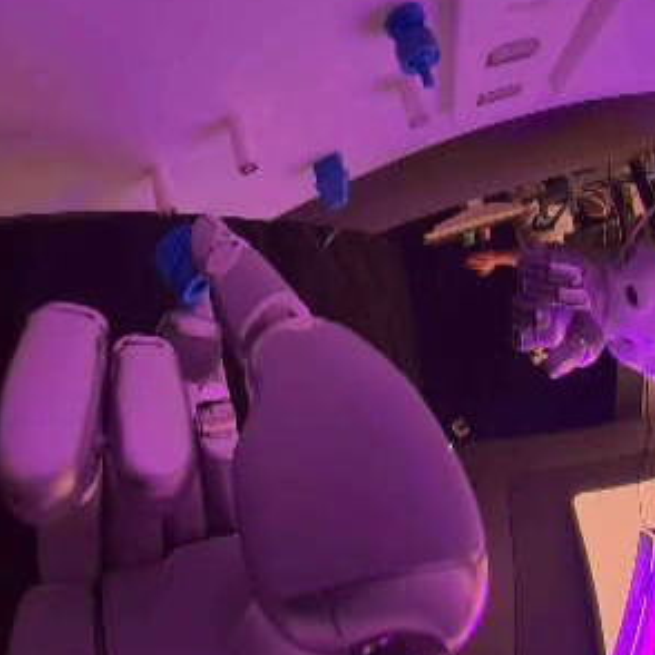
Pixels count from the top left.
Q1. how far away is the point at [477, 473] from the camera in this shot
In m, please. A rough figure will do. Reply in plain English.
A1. As far as I can tell, the point at [477, 473] is 2.4m from the camera.

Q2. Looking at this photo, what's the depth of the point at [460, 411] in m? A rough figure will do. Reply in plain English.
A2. The scene depth at the point at [460, 411] is 2.7m.

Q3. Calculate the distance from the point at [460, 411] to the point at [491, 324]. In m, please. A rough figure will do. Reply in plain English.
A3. The point at [491, 324] lies at a distance from the point at [460, 411] of about 0.7m.

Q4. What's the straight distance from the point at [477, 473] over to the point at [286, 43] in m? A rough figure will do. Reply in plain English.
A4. Going straight from the point at [477, 473] to the point at [286, 43] covers 2.9m.

